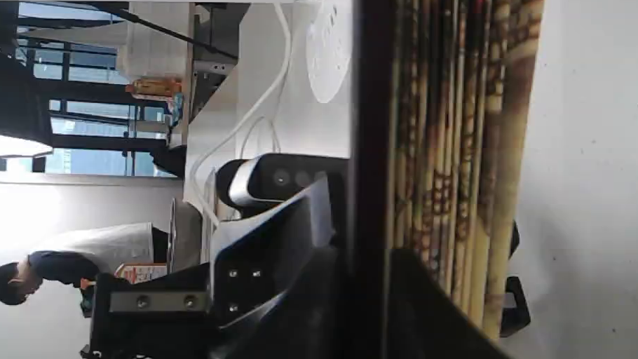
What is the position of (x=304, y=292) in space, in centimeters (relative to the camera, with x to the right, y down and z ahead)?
(-0.2, 1.7, 9.6)

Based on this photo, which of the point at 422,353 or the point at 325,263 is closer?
the point at 422,353

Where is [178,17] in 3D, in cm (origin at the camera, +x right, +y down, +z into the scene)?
(-52.9, -61.3, 241.2)

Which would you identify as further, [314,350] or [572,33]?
[572,33]

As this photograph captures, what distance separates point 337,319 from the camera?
10.0 centimetres

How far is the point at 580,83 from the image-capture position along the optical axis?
0.24 m

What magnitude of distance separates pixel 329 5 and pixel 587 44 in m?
0.27

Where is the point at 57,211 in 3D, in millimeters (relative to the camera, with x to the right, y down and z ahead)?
(-1363, 162, 3472)

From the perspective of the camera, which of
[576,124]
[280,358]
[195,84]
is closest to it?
[280,358]

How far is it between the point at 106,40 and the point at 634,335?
2.77 metres

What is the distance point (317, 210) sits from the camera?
19.1cm

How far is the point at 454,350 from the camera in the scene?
79 mm

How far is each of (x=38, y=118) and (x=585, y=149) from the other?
3.32 metres

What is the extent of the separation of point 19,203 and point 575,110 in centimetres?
359.3

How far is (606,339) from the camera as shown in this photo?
23.1 cm

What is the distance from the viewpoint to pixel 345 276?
0.11 meters

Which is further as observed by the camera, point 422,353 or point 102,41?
point 102,41

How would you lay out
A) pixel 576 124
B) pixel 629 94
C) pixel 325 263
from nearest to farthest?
pixel 325 263 → pixel 629 94 → pixel 576 124

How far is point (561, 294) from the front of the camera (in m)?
0.26

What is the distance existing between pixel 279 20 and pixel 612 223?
2.026 feet

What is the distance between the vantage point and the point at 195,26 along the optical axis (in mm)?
2464

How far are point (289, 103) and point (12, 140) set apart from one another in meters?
2.75

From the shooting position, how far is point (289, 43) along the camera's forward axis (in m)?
0.73
